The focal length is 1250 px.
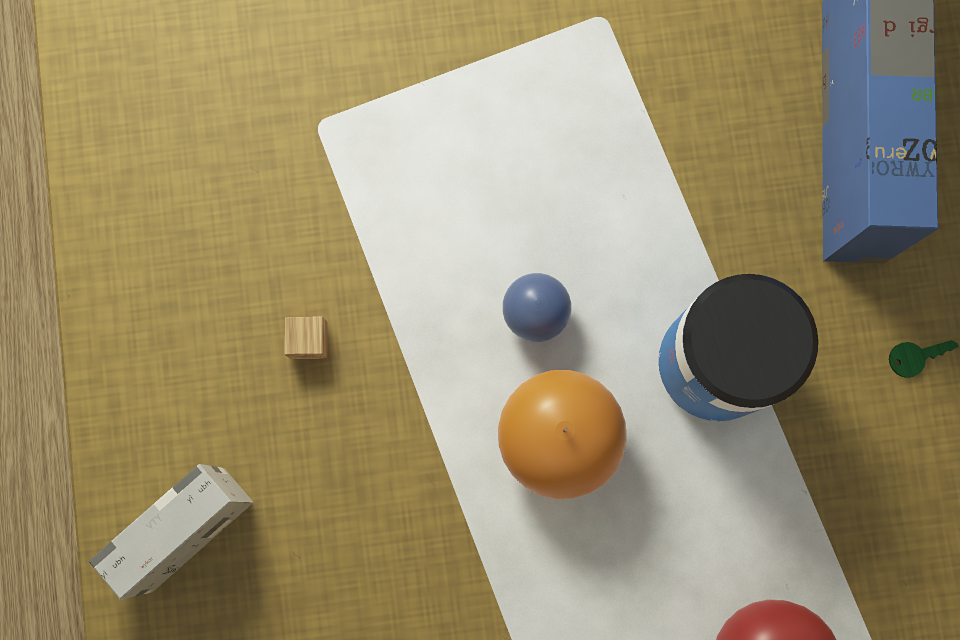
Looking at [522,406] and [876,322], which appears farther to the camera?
[876,322]

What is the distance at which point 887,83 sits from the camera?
2.331 feet

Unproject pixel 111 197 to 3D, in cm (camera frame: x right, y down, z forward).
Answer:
(-23.9, -7.9, 80.7)

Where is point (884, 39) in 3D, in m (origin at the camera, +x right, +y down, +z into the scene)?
(0.232, -0.161, 0.714)

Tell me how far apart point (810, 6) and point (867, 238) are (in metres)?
0.185

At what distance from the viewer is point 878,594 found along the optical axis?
0.764 metres

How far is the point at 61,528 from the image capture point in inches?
56.20

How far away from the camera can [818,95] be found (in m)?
0.812

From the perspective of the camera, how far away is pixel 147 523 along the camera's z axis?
70.6 centimetres

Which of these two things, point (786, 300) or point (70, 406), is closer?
point (786, 300)

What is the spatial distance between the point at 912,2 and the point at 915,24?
1.3 cm

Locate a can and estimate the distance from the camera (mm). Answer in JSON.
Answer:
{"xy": [738, 348], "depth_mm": 676}

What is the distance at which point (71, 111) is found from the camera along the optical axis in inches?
32.12

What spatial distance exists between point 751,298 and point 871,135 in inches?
4.77

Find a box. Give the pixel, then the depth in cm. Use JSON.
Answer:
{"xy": [171, 531], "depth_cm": 70.6}

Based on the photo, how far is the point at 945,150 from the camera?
806mm

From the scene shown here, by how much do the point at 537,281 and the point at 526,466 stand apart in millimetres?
115

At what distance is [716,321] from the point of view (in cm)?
67.9
